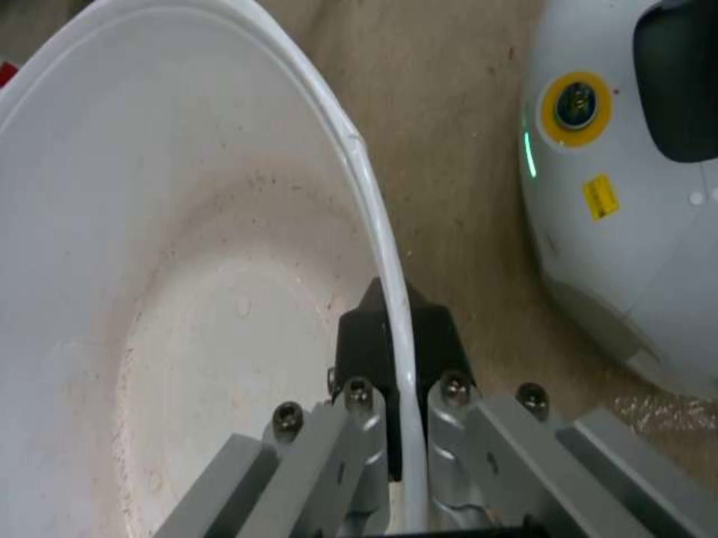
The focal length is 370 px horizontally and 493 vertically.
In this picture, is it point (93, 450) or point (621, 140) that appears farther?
point (621, 140)

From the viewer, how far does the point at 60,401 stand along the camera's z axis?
0.208 meters

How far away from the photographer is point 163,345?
0.222m

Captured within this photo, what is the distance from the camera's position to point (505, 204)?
758 millimetres

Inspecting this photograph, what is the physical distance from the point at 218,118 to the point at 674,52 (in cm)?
56.3

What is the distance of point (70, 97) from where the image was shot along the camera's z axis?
0.591 ft

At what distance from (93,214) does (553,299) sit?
67.2 cm

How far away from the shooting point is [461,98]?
0.830m

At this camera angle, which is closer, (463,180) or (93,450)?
(93,450)

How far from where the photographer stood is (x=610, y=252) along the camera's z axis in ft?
1.546

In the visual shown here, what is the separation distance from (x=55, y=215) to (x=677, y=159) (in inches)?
23.94

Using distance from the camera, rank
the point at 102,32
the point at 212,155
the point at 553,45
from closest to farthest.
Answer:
the point at 102,32, the point at 212,155, the point at 553,45

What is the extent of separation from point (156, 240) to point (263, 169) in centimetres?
8.3

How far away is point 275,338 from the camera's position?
202mm

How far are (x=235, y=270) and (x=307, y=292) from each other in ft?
0.157

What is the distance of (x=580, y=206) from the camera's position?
0.490 m

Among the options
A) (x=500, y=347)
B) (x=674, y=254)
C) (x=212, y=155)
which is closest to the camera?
(x=212, y=155)

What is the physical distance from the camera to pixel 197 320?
0.715 feet

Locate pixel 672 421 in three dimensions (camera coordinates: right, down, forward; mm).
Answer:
(524, 189, 608)

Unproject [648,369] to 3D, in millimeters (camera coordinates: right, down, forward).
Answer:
(421, 108, 527)

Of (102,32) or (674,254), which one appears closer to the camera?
(102,32)

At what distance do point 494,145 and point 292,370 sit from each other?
71.6 centimetres

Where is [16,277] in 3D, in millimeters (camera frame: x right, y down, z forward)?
(-183, 3, 193)
